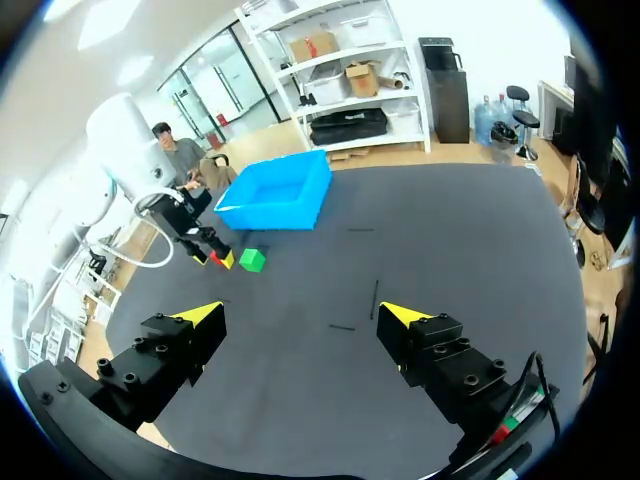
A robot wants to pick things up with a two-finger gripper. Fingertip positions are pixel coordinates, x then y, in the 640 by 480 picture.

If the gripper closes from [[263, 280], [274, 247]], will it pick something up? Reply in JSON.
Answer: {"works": false, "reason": "misses"}

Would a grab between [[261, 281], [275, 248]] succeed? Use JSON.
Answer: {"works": false, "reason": "misses"}

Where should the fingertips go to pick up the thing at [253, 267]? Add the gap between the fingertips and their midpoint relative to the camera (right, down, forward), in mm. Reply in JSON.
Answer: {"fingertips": [[248, 279], [260, 248]], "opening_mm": 68, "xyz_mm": [-99, 56, 378]}

